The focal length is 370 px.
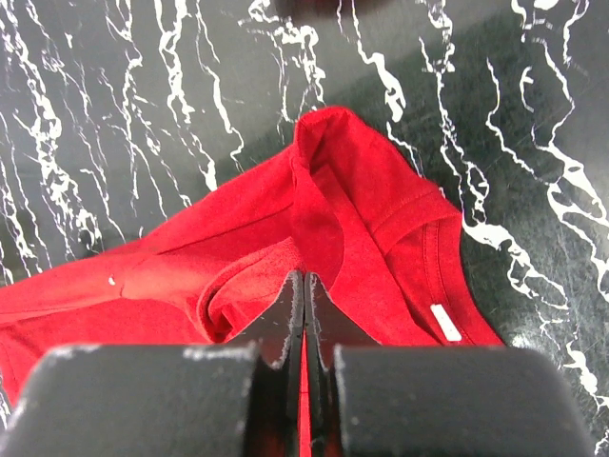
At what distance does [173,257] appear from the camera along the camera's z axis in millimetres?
351

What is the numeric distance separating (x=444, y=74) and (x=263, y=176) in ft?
0.510

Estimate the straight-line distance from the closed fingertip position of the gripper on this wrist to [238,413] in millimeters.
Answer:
116

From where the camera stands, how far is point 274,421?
0.056m

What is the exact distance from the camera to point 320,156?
0.297 m

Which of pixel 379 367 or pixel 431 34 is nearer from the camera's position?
pixel 379 367

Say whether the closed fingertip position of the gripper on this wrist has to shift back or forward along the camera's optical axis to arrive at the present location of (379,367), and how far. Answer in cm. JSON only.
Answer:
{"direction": "back", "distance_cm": 11.6}

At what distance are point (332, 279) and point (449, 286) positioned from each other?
8.9 centimetres

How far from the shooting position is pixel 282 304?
0.107 metres

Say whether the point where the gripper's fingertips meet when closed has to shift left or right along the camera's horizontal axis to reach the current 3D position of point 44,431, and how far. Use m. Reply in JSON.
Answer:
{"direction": "left", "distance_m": 0.020}

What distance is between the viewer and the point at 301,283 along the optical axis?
12.9 cm

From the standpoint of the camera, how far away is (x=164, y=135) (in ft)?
1.204

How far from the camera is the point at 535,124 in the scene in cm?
24.0

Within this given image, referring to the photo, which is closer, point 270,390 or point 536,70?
point 270,390

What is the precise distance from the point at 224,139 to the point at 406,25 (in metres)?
0.176

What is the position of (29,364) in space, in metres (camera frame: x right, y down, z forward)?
(-0.378, 0.178, 0.499)

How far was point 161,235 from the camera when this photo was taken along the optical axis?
362 millimetres

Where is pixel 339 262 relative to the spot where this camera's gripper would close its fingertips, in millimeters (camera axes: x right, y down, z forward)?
(26, 4, 148)

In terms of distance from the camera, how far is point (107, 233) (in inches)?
16.36

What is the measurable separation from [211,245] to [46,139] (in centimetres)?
27.9

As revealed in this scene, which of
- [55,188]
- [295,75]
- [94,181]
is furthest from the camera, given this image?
[55,188]

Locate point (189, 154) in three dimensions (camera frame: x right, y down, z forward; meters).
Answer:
(-0.113, -0.075, 0.356)

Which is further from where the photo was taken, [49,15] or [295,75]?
[49,15]

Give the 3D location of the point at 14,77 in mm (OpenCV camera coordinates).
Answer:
(-361, -191, 453)

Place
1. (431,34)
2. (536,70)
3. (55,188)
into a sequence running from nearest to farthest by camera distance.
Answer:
(536,70), (431,34), (55,188)

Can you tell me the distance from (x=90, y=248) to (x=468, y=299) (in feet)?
1.323

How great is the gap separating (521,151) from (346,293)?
0.525 feet
